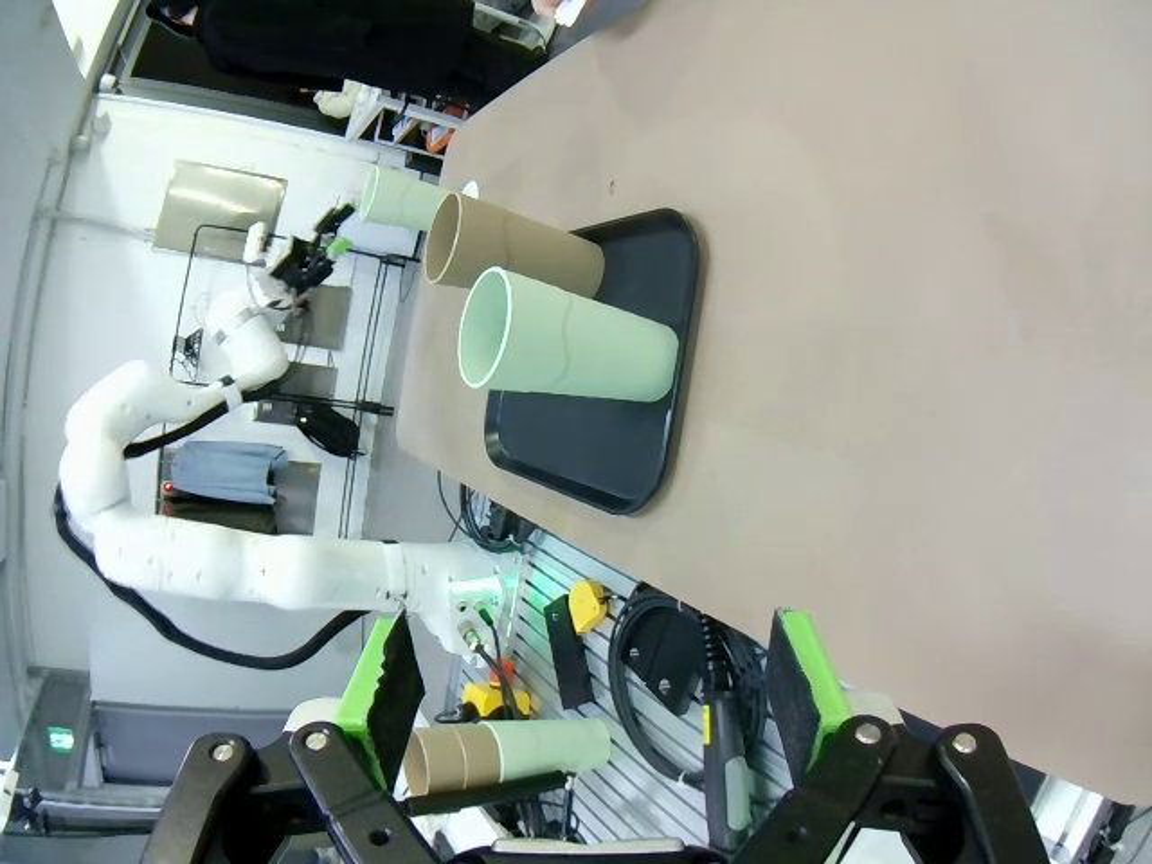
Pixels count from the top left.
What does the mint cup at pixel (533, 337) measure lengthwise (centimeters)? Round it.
17 cm

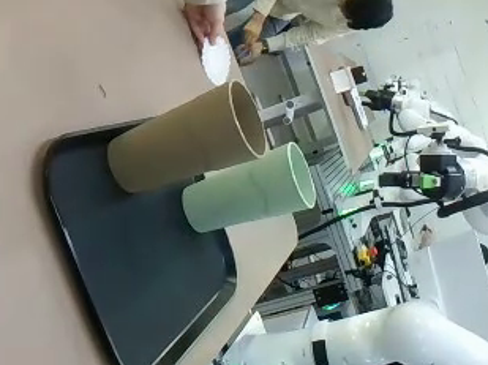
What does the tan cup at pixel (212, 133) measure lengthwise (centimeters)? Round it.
17 cm

